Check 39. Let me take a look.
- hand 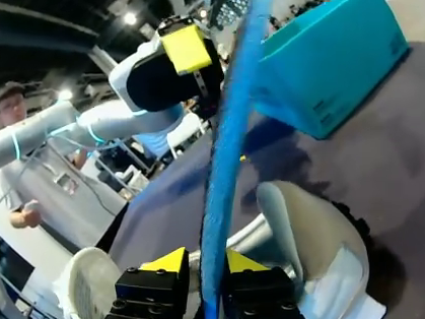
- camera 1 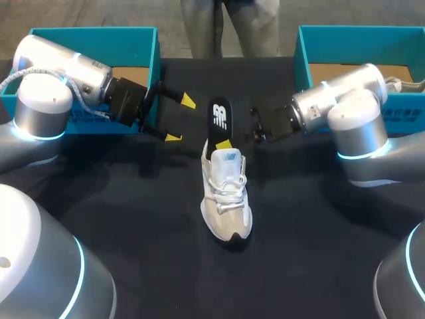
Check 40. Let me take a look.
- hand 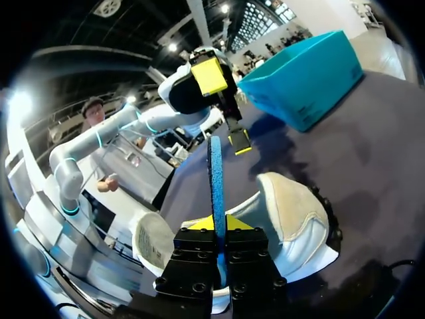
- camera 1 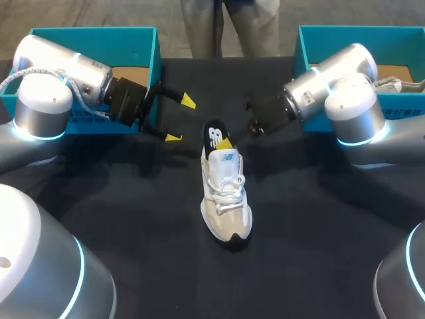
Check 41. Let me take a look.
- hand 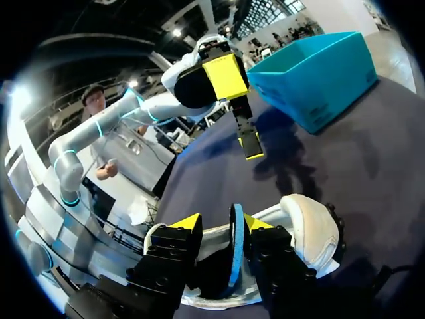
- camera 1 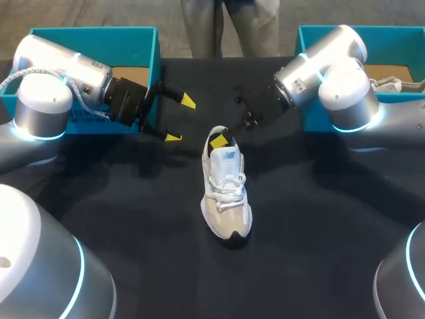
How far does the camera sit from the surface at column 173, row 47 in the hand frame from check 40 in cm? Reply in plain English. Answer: The camera is separated from the surface at column 173, row 47 in the hand frame from check 40 by 470 cm.
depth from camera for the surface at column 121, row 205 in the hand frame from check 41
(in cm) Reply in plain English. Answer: The distance between the lens and the surface at column 121, row 205 in the hand frame from check 41 is 222 cm.
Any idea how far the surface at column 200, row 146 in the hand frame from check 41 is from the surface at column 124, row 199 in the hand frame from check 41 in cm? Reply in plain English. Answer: The surface at column 200, row 146 in the hand frame from check 41 and the surface at column 124, row 199 in the hand frame from check 41 sit about 266 cm from each other.
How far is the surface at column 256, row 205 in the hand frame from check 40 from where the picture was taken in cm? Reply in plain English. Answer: The distance from the camera to the surface at column 256, row 205 in the hand frame from check 40 is 12 cm.
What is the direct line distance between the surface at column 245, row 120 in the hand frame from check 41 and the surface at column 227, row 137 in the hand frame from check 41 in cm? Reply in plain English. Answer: The segment joining the surface at column 245, row 120 in the hand frame from check 41 and the surface at column 227, row 137 in the hand frame from check 41 has a length of 35 cm.
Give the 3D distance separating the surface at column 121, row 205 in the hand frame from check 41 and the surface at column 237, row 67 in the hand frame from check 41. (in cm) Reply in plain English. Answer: Taking depth into account, the surface at column 121, row 205 in the hand frame from check 41 and the surface at column 237, row 67 in the hand frame from check 41 are 310 cm apart.
